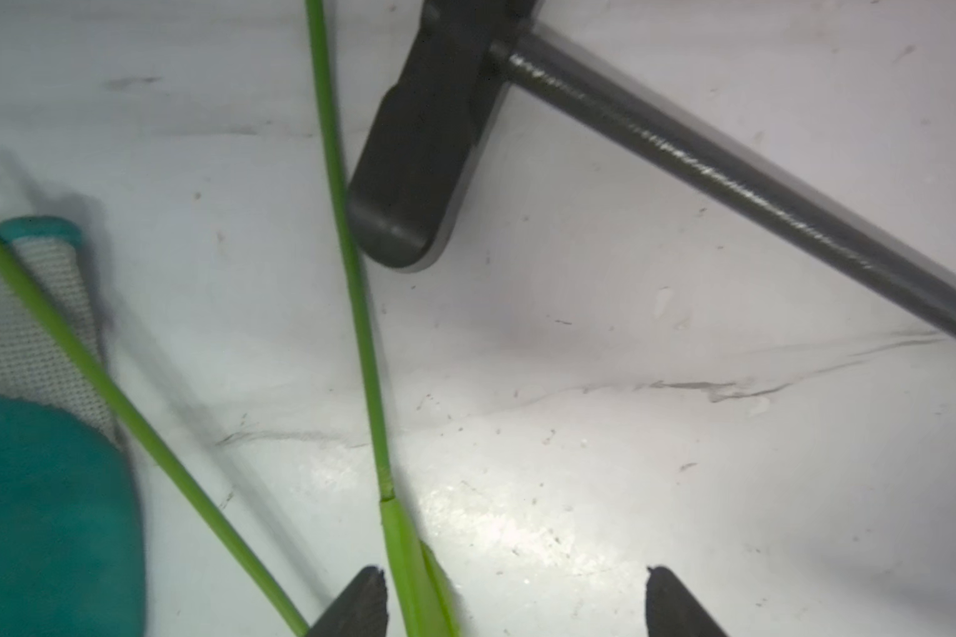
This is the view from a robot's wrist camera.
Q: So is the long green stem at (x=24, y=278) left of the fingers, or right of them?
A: Left, as far as I can tell.
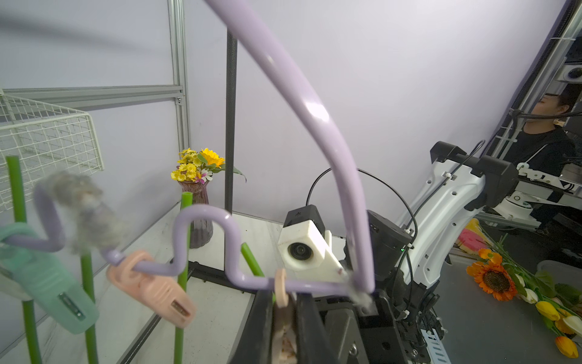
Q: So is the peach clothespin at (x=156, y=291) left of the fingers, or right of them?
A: Left, as far as I can tell.
